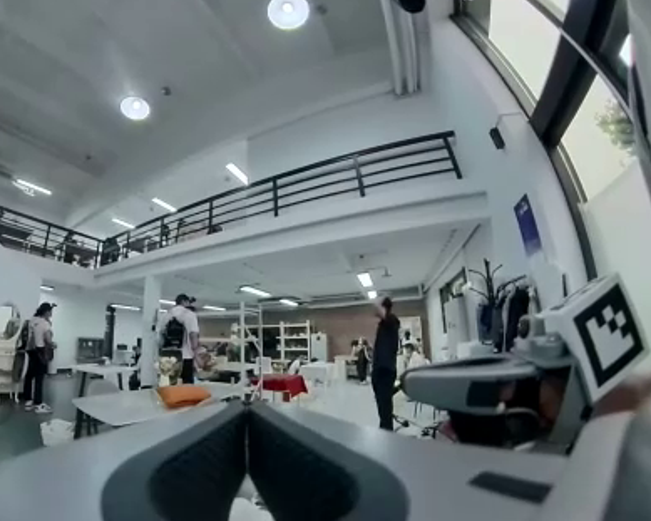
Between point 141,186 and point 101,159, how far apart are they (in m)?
1.945

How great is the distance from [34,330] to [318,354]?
22.357ft

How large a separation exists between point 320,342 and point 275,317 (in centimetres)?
151.5

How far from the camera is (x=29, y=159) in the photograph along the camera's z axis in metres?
3.662

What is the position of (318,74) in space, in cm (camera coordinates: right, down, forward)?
(6.0, -349.5, 430.8)

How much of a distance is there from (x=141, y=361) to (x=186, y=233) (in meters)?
2.645

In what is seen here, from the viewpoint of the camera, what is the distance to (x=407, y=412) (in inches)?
171.66

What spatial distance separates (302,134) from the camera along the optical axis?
4.261m

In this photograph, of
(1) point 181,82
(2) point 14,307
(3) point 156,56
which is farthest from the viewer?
(1) point 181,82

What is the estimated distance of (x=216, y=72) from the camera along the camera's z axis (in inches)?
158.99

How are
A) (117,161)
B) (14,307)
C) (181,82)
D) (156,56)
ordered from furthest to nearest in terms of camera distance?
(117,161), (181,82), (156,56), (14,307)

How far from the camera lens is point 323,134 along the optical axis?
4146 mm

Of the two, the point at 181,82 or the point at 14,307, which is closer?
the point at 14,307

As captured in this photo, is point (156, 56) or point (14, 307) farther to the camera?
point (156, 56)

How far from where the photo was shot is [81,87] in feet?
9.986

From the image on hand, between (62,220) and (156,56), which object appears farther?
(62,220)

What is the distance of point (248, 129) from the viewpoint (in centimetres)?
439.3

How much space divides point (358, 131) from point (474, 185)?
6.421 feet

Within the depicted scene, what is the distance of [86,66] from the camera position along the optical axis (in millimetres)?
2725

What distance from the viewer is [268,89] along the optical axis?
4.463 metres

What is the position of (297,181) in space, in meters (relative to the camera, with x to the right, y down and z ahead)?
(-0.414, -1.250, 3.941)

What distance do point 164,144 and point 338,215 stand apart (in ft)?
15.175

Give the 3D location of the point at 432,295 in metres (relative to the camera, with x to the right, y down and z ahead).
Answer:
(3.138, 0.977, 7.449)
